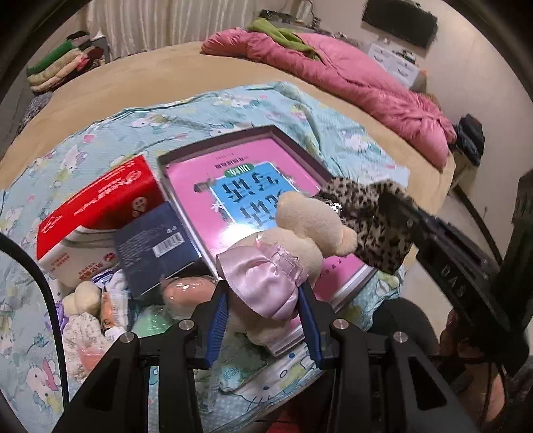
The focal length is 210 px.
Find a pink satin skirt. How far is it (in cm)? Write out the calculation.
Location: (283, 253)
Edge pixels: (227, 249), (297, 301)
Apparent span = sqrt((297 - 227)^2 + (301 - 249)^2) = 87 px
True span ≈ 4.7 cm
Distance = focal length * true span / apparent span = 210 * 4.7 / 87 = 11.3 cm
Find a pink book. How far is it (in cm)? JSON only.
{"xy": [240, 190], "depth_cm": 28.7}
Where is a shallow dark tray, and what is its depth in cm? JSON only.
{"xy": [298, 154], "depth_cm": 33.6}
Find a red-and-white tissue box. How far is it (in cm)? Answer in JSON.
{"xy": [97, 213], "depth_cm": 15.1}
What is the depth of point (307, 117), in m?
0.437
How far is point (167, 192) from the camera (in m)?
0.238
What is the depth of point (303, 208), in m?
0.125
